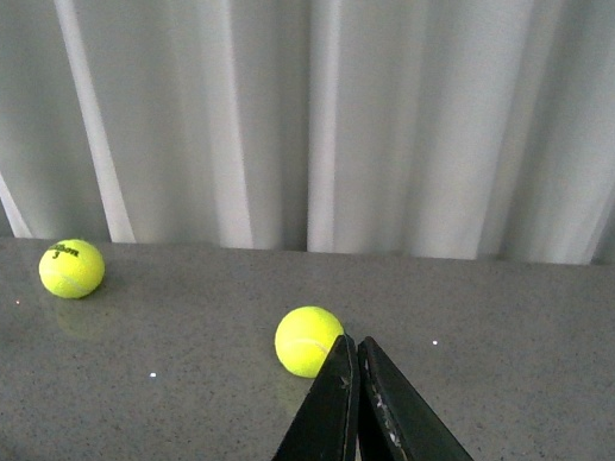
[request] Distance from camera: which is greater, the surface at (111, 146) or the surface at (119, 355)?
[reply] the surface at (111, 146)
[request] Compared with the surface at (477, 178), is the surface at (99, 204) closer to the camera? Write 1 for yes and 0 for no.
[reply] 0
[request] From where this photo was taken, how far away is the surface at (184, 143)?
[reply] 62.3cm
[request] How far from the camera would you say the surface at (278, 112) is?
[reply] 57.8cm
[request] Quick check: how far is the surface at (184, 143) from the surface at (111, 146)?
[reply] 9.1cm
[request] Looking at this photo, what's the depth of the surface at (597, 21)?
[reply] 50.3cm
